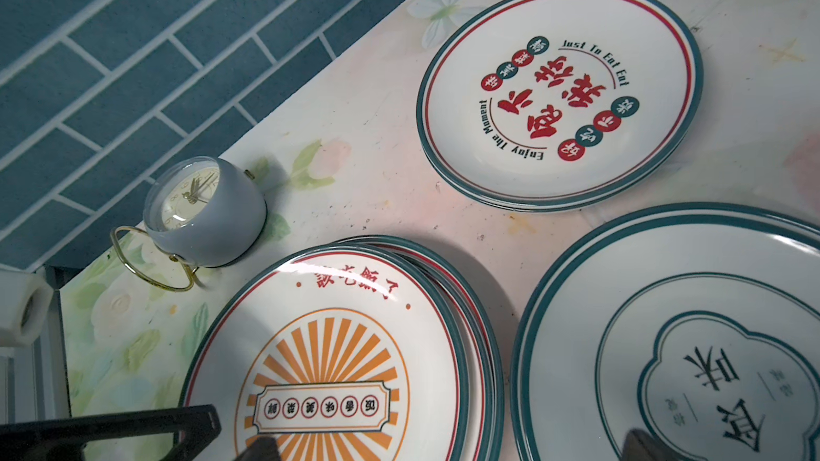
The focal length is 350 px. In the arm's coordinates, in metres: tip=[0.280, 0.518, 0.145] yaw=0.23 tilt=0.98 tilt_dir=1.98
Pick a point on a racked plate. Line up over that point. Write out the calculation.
Racked plate: pixel (560, 88)
Spot straight below the gripper: (496, 451)
Error right in the image ~ 0.070 m
Error up in the image ~ 0.237 m
Image right, in the arm's axes = (cos(yaw), sin(yaw)) = (cos(0.23), sin(0.23)) = (0.974, 0.228)
Image up, in the arm's axes = (-sin(yaw), cos(yaw)) = (-0.228, 0.974)
Move = error right * image right + error up * image up = 0.070 * (0.974, 0.228) + 0.237 * (-0.228, 0.974) = (0.014, 0.247) m
New position = tip + move = (0.280, 0.518) + (0.014, 0.247) = (0.294, 0.765) m
Length of the move = sqrt(0.014**2 + 0.247**2) = 0.247 m
Lined up before moving (within 0.02 m)? 0.247 >= 0.02, so no
